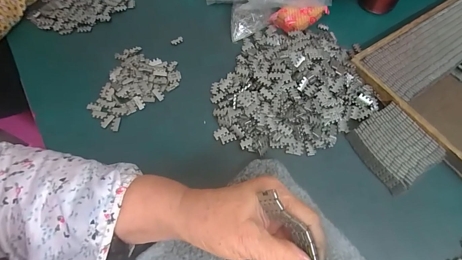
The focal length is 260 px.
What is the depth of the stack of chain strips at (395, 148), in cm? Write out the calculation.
Edges: (368, 117), (421, 175)
Real size ≈ 10.1 cm
Size in pixels = √((421 - 368)² + (175 - 117)²) = 79 px
Depth = focal length · real size / size in pixels = 260 · 10.1 / 79 = 33.2 cm
